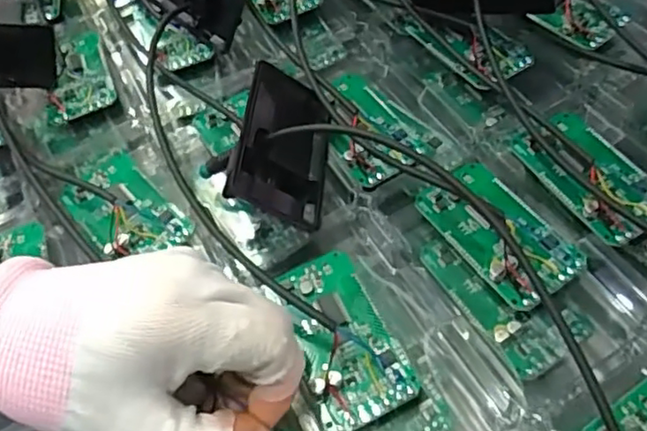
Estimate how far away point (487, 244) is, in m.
0.274
